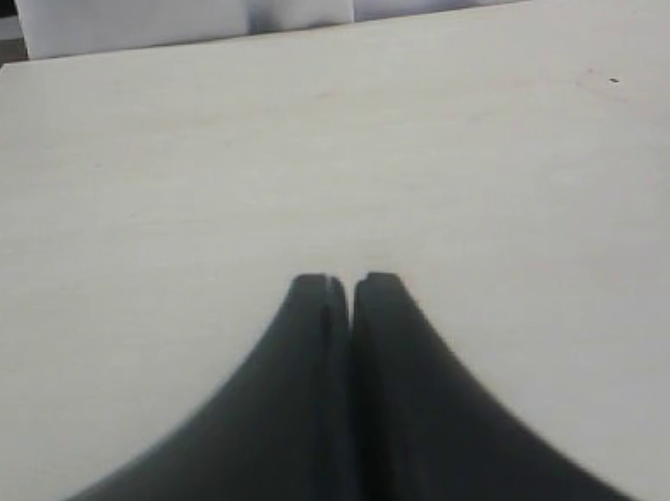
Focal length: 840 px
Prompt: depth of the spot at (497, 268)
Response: From the lens, the spot at (497, 268) is about 413 millimetres away.

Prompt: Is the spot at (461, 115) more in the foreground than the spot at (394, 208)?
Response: No

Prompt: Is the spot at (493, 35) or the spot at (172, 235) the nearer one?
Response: In this photo, of the spot at (493, 35) and the spot at (172, 235), the one closer to the camera is the spot at (172, 235).

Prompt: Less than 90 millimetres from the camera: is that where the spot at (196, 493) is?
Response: Yes

